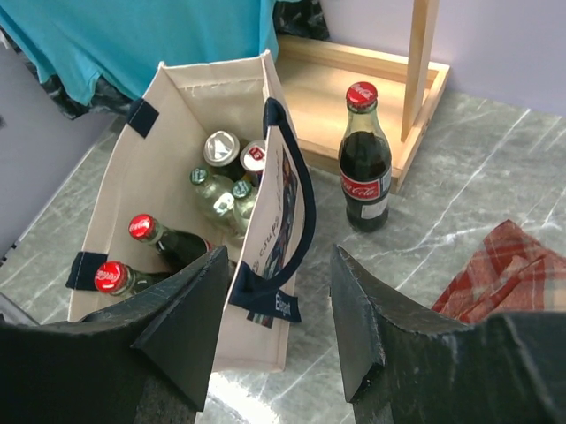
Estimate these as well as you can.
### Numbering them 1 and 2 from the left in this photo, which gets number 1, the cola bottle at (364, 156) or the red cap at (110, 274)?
the red cap

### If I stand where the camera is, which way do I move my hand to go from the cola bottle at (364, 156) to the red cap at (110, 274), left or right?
left

